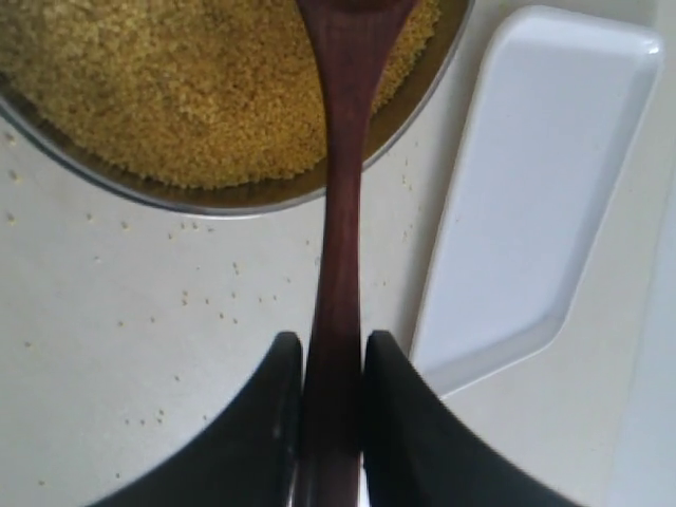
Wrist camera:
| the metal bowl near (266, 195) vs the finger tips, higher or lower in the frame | higher |
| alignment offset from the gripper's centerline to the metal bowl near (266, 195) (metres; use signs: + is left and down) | (0.02, -0.03) |
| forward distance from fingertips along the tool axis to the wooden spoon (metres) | 0.01 |
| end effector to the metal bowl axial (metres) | 0.04 |
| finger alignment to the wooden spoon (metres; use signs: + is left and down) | (0.00, -0.07) |
